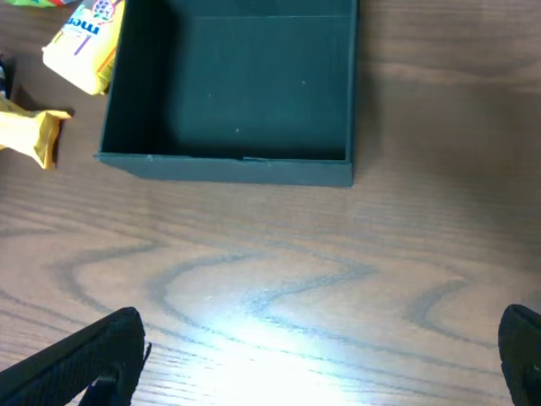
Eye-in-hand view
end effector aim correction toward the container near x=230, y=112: Left: 8.7 centimetres and up: 0.1 centimetres.
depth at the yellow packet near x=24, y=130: 34.7 centimetres.
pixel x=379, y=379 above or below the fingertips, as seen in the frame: Below.
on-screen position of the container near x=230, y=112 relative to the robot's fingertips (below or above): Above.
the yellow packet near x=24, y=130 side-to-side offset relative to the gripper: Left: 28.1 centimetres.
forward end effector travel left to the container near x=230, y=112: 29.4 centimetres.
